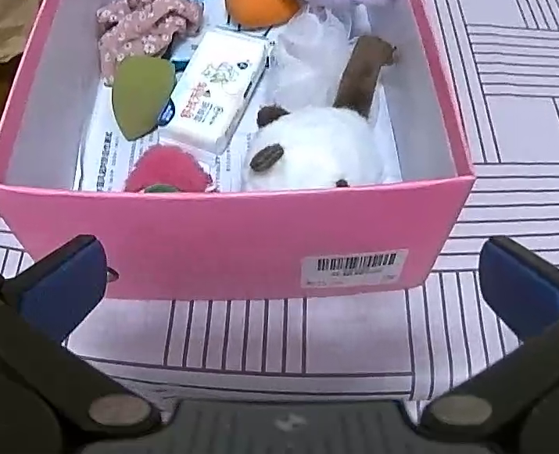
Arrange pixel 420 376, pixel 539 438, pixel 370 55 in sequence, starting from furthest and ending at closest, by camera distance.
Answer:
pixel 370 55, pixel 420 376, pixel 539 438

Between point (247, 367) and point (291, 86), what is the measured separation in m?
0.161

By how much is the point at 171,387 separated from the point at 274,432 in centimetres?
23.9

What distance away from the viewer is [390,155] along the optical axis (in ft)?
1.136

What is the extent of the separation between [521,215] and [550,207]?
22 millimetres

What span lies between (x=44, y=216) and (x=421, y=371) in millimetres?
192

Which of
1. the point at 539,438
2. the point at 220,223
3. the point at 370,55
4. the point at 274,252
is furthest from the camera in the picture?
the point at 370,55

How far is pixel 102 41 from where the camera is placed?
36.2 centimetres

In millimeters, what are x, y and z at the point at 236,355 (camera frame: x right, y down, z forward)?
(-21, 66, 292)

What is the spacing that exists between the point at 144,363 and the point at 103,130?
153 millimetres

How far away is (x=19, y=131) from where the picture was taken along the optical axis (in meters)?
0.250

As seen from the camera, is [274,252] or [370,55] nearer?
[274,252]

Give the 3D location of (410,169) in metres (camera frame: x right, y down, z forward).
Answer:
(0.071, -0.030, 0.311)

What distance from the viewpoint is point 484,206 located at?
1.093 ft

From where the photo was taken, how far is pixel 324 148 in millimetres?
270

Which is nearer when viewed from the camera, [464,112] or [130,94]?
[130,94]

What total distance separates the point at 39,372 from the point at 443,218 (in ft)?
0.635

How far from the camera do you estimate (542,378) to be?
0.068 m

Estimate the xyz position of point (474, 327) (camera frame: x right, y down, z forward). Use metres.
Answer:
(0.102, 0.056, 0.296)

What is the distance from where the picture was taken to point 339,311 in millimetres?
303

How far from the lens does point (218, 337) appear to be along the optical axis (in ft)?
0.971

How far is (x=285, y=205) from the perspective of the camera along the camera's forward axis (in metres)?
0.220
